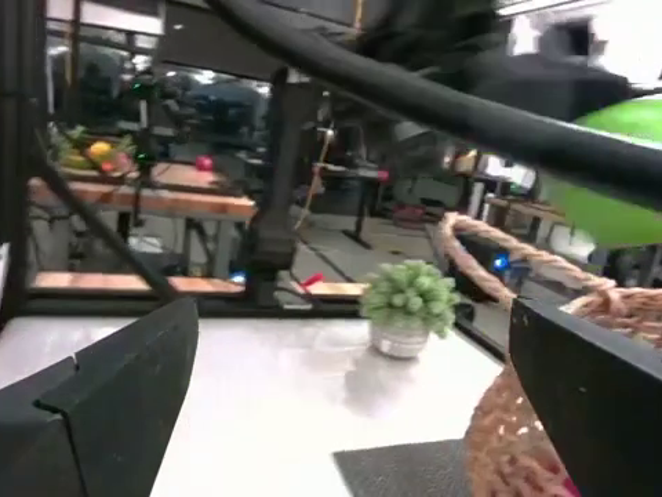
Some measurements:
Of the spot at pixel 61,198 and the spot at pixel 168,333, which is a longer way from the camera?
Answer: spot at pixel 61,198
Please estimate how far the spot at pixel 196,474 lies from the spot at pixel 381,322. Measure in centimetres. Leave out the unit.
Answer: 34.3
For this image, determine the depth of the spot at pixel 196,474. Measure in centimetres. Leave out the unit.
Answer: 40.0
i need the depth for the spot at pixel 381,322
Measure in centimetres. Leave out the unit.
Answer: 66.7
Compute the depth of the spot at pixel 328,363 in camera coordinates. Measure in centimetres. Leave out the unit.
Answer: 63.7
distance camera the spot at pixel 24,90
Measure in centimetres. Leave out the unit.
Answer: 53.2
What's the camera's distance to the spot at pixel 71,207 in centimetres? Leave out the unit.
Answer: 59.2
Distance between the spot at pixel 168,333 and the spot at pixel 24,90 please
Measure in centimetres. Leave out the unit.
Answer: 59.6
